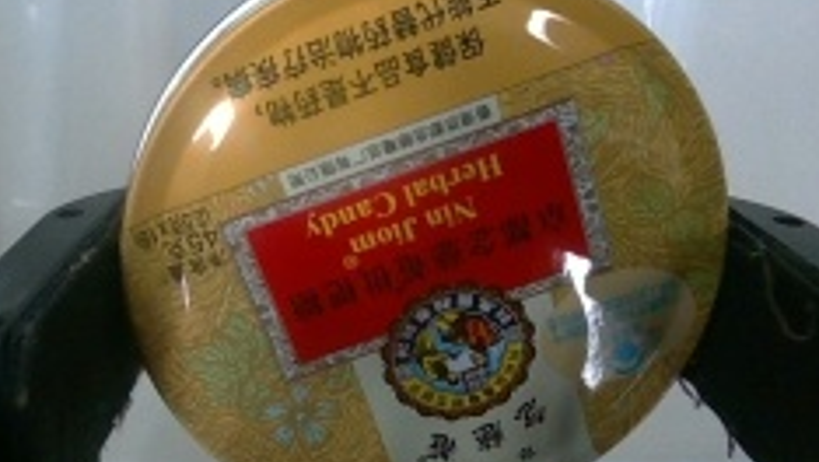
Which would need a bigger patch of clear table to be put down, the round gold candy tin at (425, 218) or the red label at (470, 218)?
the round gold candy tin

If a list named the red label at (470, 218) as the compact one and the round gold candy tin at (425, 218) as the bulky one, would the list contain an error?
no

